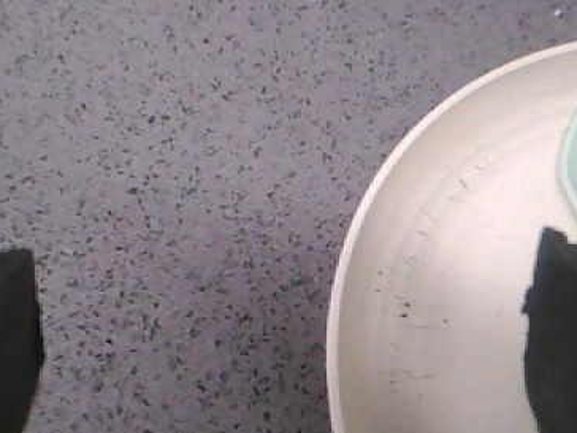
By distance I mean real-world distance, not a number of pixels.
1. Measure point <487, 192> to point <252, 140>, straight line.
approximately 8.1 cm
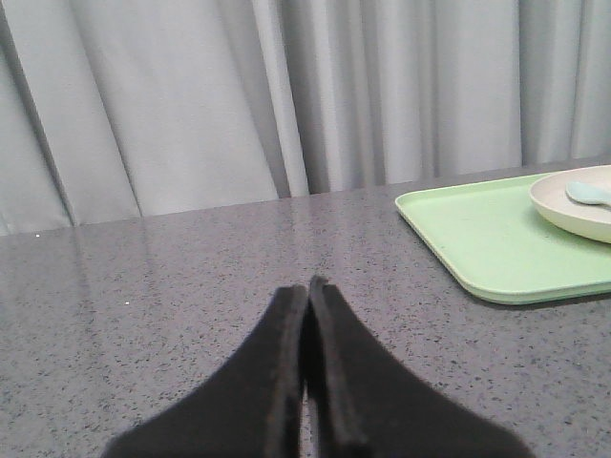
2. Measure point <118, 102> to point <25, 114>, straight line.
approximately 12.0 cm
